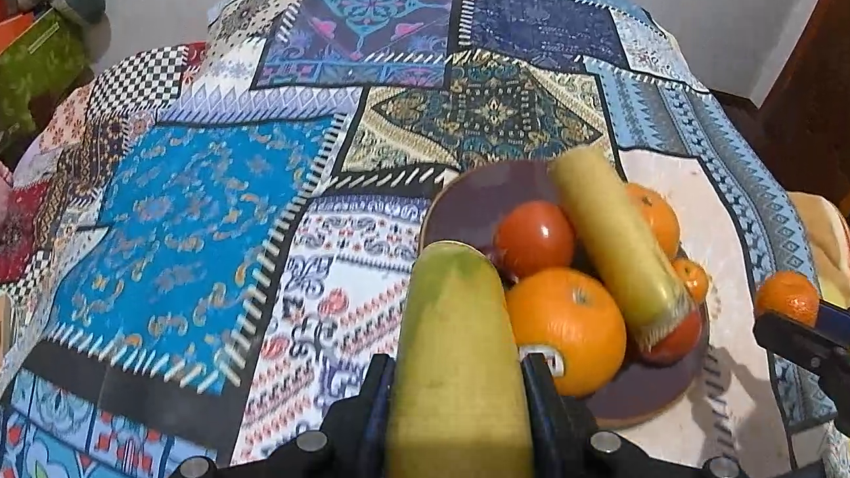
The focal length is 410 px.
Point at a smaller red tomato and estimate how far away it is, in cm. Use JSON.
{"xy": [534, 237], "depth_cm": 20.9}
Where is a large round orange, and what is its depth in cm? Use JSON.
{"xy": [563, 314], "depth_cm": 16.5}
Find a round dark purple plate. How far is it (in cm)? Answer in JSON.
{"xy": [465, 214], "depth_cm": 24.5}
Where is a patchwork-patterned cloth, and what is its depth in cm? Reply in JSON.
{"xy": [205, 267], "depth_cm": 20.8}
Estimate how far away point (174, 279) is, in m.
0.197
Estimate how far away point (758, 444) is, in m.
0.189
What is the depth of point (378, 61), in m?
0.364
